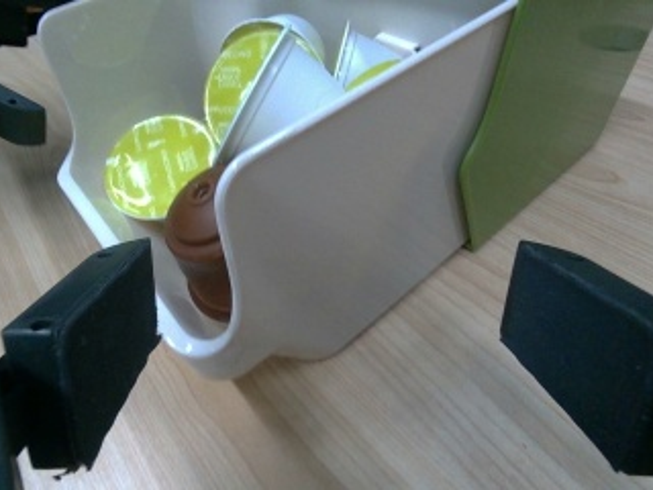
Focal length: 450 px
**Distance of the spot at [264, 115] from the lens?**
Approx. 129 mm.

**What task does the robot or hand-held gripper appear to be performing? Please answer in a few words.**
Reaching for the container or its contents

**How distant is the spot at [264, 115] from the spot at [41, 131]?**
Approx. 120 mm.

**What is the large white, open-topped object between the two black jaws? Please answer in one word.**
Container

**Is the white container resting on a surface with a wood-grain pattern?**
Yes, it is.

